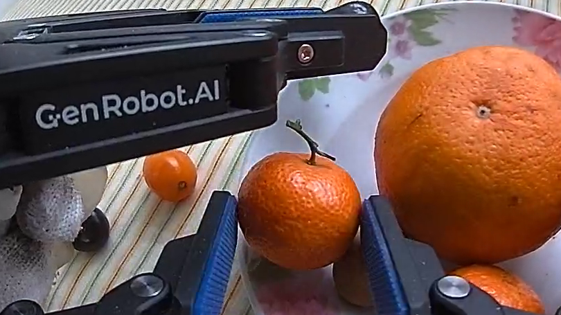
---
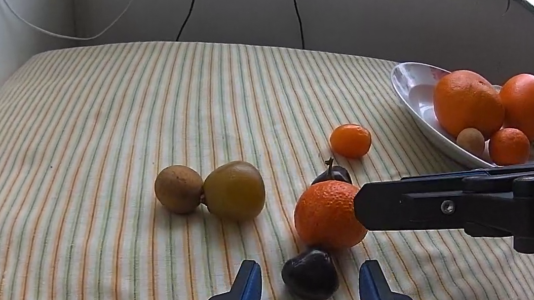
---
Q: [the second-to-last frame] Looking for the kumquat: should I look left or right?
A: left
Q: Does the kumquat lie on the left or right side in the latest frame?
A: right
